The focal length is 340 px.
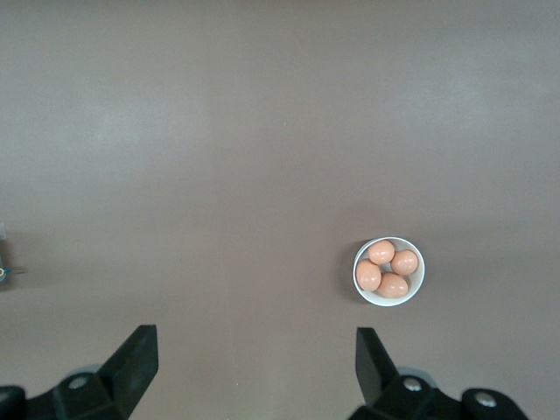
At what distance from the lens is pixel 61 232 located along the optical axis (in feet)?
1.92

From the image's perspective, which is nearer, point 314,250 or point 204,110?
point 204,110

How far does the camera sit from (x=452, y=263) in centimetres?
59.9

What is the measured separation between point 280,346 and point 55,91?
583mm

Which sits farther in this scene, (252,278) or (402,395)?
(252,278)

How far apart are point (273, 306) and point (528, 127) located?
535 millimetres

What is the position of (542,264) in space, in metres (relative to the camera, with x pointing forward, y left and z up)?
(0.601, -0.468, -0.096)

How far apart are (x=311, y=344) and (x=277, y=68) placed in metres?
0.48

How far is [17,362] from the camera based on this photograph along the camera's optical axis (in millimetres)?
619

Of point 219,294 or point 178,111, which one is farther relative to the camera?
point 219,294

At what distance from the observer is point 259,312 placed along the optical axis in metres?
0.61

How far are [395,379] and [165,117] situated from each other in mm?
547

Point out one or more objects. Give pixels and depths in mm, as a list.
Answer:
- bowl (419, 282): 567 mm

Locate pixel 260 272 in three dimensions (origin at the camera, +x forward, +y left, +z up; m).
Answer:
(0.599, 0.039, -0.108)

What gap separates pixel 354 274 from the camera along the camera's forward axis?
56.6 cm

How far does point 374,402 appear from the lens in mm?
103

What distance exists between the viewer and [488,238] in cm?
59.3

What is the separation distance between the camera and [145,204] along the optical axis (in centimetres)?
57.9
